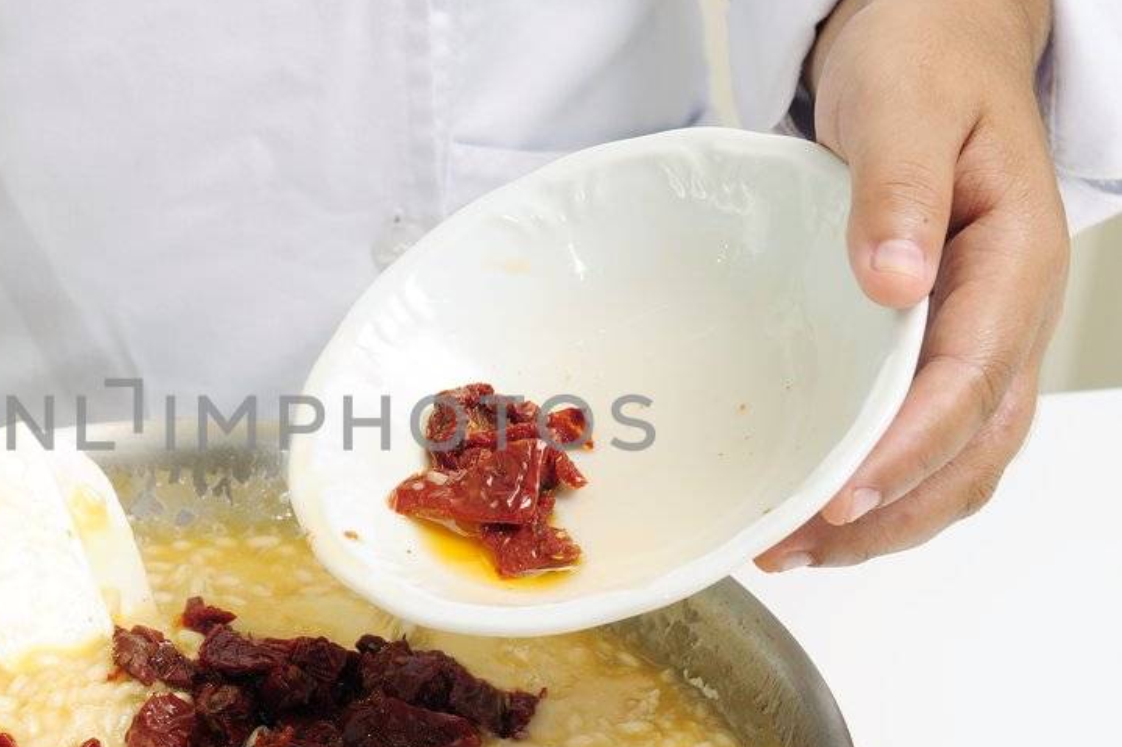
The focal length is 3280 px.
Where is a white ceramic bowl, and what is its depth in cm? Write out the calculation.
Position in the image: (643, 348)
Endpoints: (305, 527), (848, 264)
Apparent size = sqrt((848 - 305)^2 + (527 - 264)^2) = 603 px
Real size: about 14.1 cm
Depth = focal length * real size / apparent size = 3280 * 14.1 / 603 = 76.7 cm
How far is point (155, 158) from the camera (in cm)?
92.6
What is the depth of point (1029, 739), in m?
0.803
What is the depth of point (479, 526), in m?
0.747
